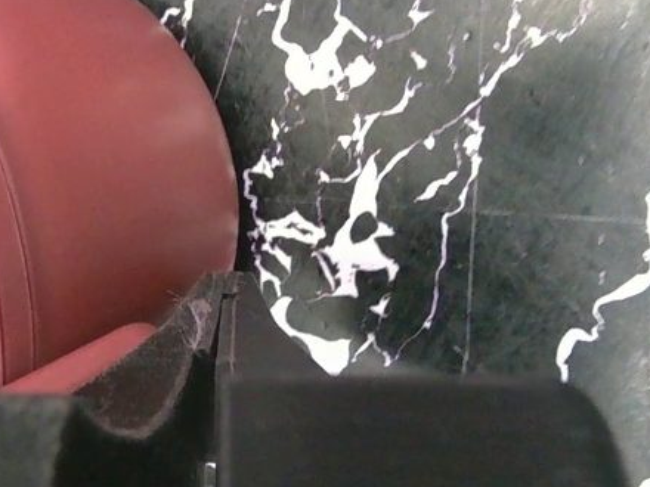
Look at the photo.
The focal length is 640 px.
> Of point (461, 14) and point (237, 137), which lies nearer to the camera?
Options: point (461, 14) | point (237, 137)
point (461, 14)
> Compute the depth of point (638, 121) in camera coordinates.
Options: 31.5 cm | 45.7 cm | 21.7 cm | 14.9 cm
14.9 cm
> Point (6, 316) or point (522, 62), which one's closer?
Options: point (522, 62) | point (6, 316)
point (6, 316)
> Taking depth into account, what's the distance between point (222, 334) and point (61, 359)?
Options: 0.7 cm | 6.8 cm | 3.3 cm | 1.5 cm
3.3 cm
> Estimate the camera's range to point (222, 334).
Options: 10.1 cm | 15.4 cm | 4.4 cm | 6.6 cm
10.1 cm
